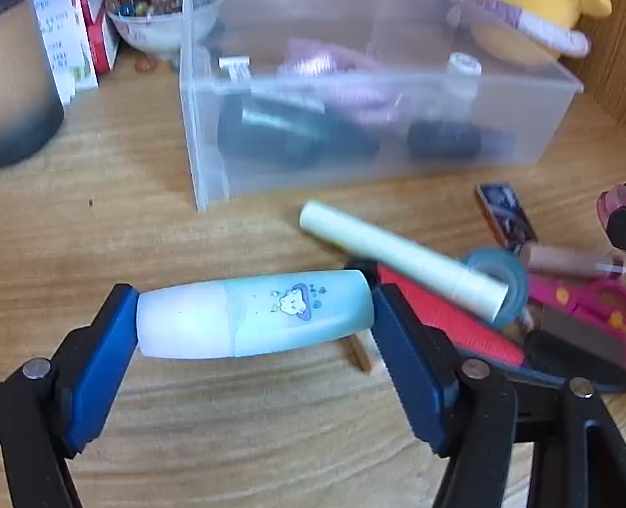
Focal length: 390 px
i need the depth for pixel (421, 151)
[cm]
22.2 cm
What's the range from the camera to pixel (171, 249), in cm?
19.0 cm
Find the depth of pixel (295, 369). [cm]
16.2 cm
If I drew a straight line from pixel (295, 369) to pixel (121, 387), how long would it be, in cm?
7.4 cm
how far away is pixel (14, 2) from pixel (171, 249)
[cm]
17.5 cm
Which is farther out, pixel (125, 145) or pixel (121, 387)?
pixel (125, 145)
